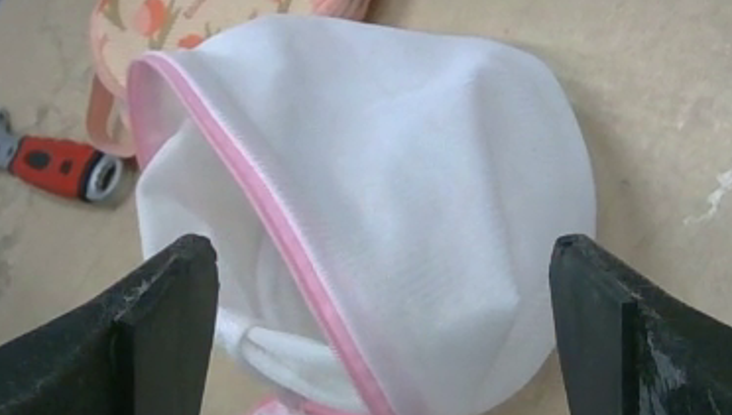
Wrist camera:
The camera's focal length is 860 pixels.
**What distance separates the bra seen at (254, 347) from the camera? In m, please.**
0.271 meters

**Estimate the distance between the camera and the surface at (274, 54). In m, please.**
0.292 meters

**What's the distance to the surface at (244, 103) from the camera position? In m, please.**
0.272 meters

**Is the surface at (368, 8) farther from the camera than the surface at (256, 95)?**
yep

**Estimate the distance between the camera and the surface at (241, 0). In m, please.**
0.453 meters

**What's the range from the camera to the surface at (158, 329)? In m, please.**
0.112 meters

